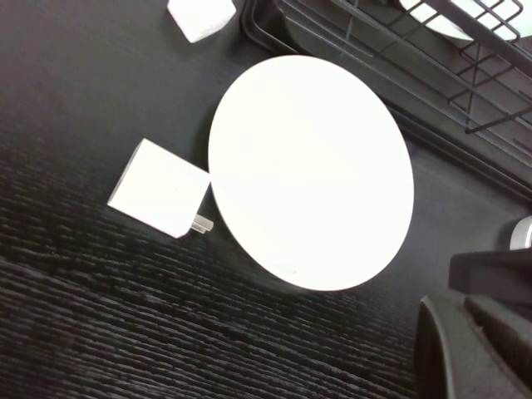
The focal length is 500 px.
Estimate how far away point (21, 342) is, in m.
0.304
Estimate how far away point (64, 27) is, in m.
0.362
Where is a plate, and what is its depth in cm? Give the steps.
Pixel: (312, 170)
Edge pixels: (311, 56), (311, 288)
Size in pixels = 288 - 56 = 232 px
Real size: about 19.2 cm
Depth = focal length * real size / size in pixels = 500 * 19.2 / 232 = 41.4 cm
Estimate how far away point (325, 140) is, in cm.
43.8
